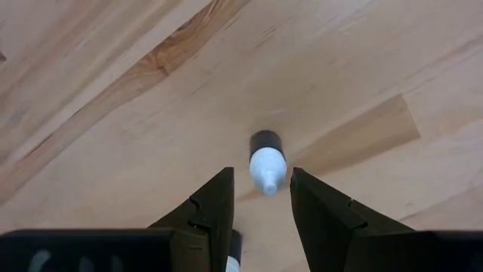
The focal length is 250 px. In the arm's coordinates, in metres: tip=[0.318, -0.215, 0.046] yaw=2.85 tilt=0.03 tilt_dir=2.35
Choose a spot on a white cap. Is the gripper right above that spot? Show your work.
White cap: at (266, 158)
Spot straight below the gripper: (266, 181)
Offset right in the picture ≈ 0.000 m
Offset up in the picture ≈ 0.006 m
Picture right, in the arm's axes = (cos(yaw), sin(yaw)) = (cos(2.85), sin(2.85)) = (-0.958, 0.287)
Picture up, in the arm's axes = (-sin(yaw), cos(yaw)) = (-0.287, -0.958)
Move = offset right × picture right + offset up × picture up = 0.000 × (-0.958, 0.287) + 0.006 × (-0.287, -0.958) = (-0.002, -0.006) m
New position = tip + move = (0.318, -0.215) + (-0.002, -0.006) = (0.316, -0.221) m
Length of the move = √((-0.002)² + (-0.006)²) = 0.006 m
Lined up (within 0.02 m)? 0.006 < 0.02, so yes
